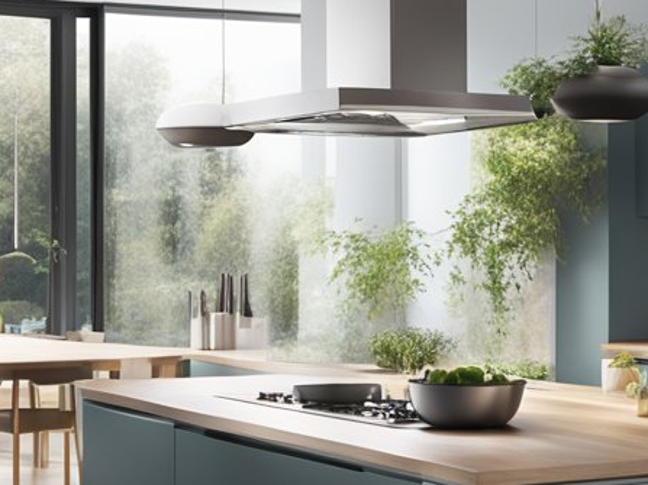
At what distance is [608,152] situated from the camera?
7533 millimetres

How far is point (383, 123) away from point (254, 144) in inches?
219

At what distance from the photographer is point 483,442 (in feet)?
12.6

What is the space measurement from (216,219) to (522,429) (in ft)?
23.0

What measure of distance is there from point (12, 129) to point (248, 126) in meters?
5.83

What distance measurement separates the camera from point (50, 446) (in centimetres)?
1029

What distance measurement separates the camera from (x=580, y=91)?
462 centimetres

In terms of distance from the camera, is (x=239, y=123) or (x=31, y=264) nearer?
(x=239, y=123)

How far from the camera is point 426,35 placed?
5.22 metres

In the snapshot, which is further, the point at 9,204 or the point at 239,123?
the point at 9,204

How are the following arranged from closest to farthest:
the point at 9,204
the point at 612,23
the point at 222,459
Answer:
the point at 222,459 < the point at 612,23 < the point at 9,204

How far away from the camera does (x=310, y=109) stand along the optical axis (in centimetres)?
500

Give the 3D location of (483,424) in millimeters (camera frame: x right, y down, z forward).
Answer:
(409, 469, 4134)

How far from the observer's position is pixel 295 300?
11.0m

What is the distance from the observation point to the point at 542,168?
7563 mm

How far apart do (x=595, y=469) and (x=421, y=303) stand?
5.92 metres

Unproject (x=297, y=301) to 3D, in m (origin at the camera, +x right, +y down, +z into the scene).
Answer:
(-0.17, 0.40, 10.88)

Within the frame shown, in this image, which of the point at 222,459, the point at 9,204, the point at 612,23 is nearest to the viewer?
the point at 222,459

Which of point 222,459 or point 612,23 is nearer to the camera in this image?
point 222,459

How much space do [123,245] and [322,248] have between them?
6.56 feet

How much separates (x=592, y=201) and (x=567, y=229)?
0.80 feet

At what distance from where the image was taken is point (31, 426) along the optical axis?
7.63m

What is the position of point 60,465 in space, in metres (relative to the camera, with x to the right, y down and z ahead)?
(-1.51, 1.29, 9.60)
